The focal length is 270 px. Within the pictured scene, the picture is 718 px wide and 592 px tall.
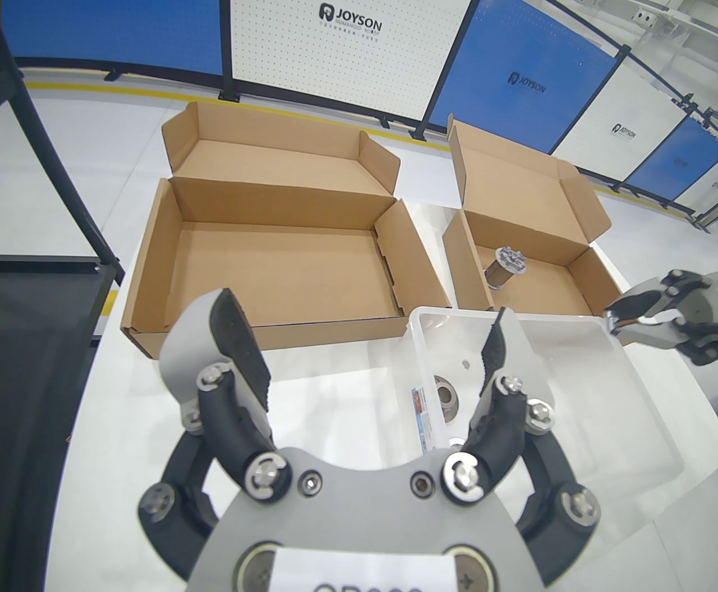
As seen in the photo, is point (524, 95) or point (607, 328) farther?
point (524, 95)

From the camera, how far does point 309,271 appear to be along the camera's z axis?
0.382 meters

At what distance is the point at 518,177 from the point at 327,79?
1651 millimetres

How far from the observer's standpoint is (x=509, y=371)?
84mm

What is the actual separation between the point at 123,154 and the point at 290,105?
1.055 meters

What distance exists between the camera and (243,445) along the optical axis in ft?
0.221

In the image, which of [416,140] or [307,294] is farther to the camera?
[416,140]

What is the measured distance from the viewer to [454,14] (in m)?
1.449

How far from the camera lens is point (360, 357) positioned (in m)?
0.329

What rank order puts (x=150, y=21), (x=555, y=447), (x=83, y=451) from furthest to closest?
(x=150, y=21) > (x=83, y=451) > (x=555, y=447)

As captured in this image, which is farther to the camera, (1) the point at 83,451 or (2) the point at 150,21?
(2) the point at 150,21

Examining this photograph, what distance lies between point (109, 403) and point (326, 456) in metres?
0.212

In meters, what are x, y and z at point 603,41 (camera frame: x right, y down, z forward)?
(1.689, -1.755, 1.574)

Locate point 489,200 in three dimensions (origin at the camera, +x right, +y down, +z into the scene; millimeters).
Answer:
(248, -181, 496)

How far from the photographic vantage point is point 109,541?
7.44 inches

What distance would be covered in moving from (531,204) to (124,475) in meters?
0.720

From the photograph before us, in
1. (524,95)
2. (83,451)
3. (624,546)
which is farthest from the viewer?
(524,95)

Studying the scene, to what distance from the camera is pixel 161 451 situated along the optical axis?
0.233 metres

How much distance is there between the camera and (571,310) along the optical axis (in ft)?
1.612

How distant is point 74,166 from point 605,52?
3.260 meters

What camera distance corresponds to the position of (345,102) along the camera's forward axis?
5.800ft

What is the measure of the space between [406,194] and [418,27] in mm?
999

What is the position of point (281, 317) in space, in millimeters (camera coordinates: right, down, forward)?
(-93, 24, 331)
